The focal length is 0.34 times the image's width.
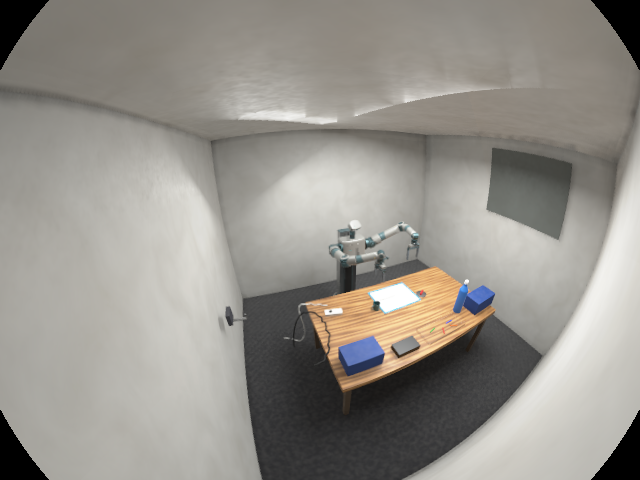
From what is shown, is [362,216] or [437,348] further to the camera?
[362,216]

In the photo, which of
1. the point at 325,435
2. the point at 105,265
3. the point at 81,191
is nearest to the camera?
the point at 81,191

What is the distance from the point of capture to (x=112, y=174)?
0.522m

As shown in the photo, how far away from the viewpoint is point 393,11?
0.251 m

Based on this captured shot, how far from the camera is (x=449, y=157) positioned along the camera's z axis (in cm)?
299.2

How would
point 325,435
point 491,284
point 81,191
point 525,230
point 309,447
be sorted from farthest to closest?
point 491,284 > point 525,230 > point 325,435 > point 309,447 > point 81,191

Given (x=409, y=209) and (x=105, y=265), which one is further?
(x=409, y=209)

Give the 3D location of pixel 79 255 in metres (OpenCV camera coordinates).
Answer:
(-0.673, 0.043, 0.339)

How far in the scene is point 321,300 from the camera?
2289 mm

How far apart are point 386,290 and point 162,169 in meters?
2.366

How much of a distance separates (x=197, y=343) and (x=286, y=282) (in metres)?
2.511

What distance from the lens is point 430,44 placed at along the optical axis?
36.5 cm

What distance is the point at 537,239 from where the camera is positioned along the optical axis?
1748mm

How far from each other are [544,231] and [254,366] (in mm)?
3876

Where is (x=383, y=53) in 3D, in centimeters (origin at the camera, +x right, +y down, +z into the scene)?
(19.4, -56.9, 47.4)

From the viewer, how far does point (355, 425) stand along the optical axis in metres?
1.519

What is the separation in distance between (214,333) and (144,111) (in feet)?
5.245

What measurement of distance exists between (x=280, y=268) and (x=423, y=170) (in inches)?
122.63

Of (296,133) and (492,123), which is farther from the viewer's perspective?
(296,133)

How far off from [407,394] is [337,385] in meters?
0.763

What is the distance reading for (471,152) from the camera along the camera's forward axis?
2.536 metres

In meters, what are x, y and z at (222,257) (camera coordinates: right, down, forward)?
(-1.209, 0.217, 2.517)

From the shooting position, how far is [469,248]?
116.26 inches
